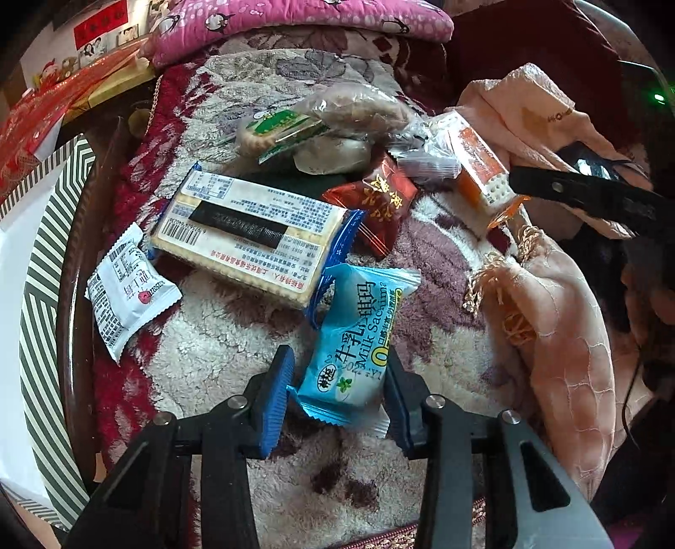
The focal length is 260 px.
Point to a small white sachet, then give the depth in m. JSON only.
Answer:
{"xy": [126, 295], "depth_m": 0.114}

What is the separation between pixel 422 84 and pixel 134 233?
1.592 feet

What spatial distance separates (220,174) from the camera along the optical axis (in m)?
0.175

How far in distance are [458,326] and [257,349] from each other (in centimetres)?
12.3

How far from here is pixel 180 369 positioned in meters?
0.120

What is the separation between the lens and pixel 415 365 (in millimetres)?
137

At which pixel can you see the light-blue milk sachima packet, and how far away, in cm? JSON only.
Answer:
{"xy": [358, 342], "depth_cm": 10.7}

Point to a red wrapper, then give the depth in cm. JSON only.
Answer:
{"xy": [379, 202], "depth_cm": 14.7}

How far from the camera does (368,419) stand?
99 millimetres

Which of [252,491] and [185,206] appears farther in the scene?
[185,206]

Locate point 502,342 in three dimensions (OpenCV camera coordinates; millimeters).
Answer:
(119, 42, 156)

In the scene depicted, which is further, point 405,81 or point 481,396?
point 405,81

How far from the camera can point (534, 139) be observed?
8.22 inches

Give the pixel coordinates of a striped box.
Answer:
(46, 253)

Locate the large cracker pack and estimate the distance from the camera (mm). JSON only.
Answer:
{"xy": [257, 232], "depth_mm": 129}

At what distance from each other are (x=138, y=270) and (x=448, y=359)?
7.63 inches

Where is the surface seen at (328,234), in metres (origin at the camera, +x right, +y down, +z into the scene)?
(-0.004, -0.025, 0.130)

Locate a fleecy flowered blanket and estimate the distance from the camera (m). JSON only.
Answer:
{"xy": [219, 363], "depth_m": 0.125}

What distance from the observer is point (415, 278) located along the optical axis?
12.3 cm

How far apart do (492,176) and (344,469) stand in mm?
247

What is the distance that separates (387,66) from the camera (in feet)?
1.051

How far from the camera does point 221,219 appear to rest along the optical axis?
0.427 feet

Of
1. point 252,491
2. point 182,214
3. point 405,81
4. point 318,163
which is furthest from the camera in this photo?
point 405,81
